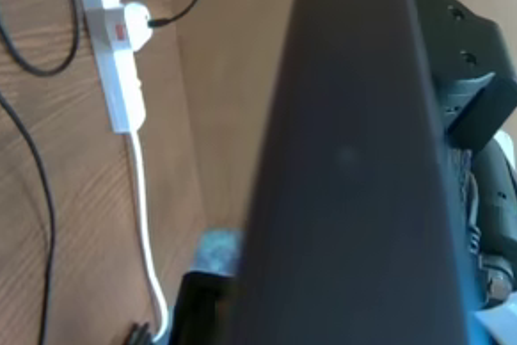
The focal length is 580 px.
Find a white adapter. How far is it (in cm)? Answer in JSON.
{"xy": [119, 29], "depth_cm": 63.3}
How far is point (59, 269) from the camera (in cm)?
54.1
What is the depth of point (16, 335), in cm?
46.6
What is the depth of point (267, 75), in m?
1.023
